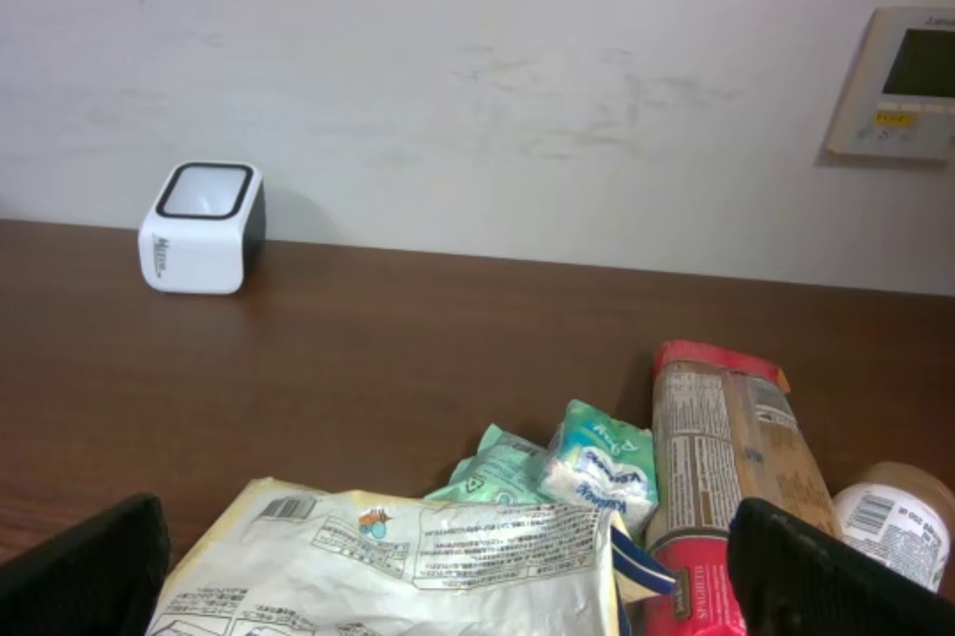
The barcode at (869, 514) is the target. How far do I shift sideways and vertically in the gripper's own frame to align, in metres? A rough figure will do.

To center the barcode at (869, 514) on the tool axis, the gripper moves 0.20 metres to the right and 0.13 metres down.

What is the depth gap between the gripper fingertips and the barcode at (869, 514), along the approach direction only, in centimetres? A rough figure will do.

14 centimetres forward.

